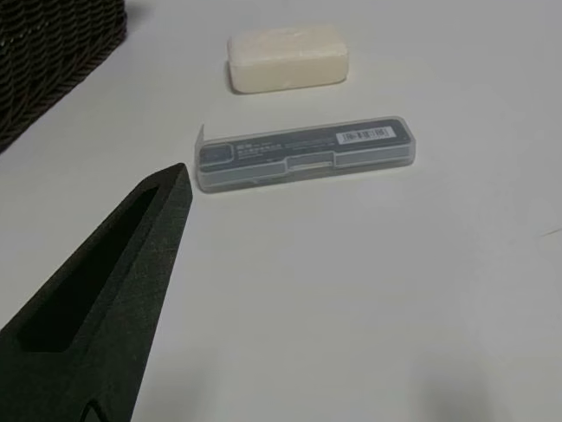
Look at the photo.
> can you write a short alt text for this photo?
a bar of soap and a slim plastic case sit on a pale surface, with a dark gripper finger at the lower left.
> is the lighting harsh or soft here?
fairly soft and dim
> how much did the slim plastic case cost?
can't tell from the photo
> How much distance separates the camera from the white tabletop located at (402, 323)? Roughly is fine.
0.26 meters.
